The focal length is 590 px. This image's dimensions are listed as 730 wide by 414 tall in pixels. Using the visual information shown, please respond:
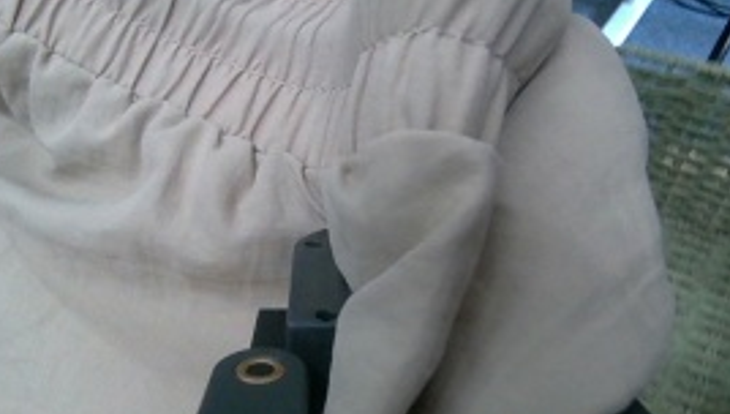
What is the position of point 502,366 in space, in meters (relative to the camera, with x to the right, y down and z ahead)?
(0.015, 0.017, 0.064)

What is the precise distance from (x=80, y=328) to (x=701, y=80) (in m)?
0.330

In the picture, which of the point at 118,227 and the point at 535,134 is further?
the point at 118,227

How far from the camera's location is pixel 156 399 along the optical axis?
10.6 centimetres

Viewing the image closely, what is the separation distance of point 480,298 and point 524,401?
0.47 inches

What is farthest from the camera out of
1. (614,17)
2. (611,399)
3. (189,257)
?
(614,17)

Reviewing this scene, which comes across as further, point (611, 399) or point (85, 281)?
point (85, 281)

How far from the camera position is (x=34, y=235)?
126 millimetres

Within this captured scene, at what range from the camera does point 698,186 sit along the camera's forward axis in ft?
1.219

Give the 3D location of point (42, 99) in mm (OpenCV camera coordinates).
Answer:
(-73, -24, 131)

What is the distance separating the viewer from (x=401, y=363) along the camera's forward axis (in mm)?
65

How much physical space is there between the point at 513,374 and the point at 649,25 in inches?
74.34

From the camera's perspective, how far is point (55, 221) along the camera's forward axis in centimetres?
12.3

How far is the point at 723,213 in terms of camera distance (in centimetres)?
37.5

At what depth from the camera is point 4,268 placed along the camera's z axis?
12.7 cm

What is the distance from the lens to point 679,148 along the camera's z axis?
363mm

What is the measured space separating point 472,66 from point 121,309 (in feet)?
0.277

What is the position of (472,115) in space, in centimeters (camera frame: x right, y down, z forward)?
(1.2, -1.0, 7.0)

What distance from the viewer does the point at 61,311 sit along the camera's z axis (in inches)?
4.69

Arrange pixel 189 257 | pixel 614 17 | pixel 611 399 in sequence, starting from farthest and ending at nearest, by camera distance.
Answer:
pixel 614 17, pixel 189 257, pixel 611 399

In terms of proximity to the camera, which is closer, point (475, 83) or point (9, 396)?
point (475, 83)
